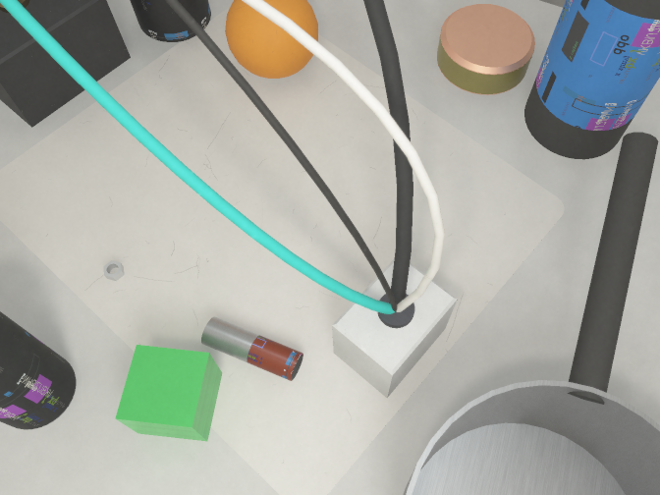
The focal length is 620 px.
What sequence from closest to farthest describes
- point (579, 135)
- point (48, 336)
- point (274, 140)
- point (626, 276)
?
point (626, 276), point (48, 336), point (579, 135), point (274, 140)

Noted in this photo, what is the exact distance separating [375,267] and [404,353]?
90mm

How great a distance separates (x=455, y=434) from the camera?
1.328ft

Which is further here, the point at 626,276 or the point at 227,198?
the point at 227,198

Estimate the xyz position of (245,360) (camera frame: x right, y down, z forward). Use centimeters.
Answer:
(-5.9, 7.9, 44.2)

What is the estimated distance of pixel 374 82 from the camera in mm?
570

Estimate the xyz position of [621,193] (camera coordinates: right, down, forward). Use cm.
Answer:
(18.1, -3.3, 37.7)

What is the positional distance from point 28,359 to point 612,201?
1.200 feet

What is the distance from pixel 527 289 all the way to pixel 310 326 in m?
0.169

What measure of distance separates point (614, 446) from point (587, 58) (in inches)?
10.50

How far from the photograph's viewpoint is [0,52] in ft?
1.624

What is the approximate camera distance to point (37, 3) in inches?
20.42

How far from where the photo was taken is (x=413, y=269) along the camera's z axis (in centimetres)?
41.5

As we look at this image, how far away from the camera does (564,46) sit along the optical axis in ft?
1.485

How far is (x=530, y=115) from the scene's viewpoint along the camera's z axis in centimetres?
53.2

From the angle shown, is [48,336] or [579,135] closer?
[48,336]

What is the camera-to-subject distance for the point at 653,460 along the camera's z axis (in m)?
0.352
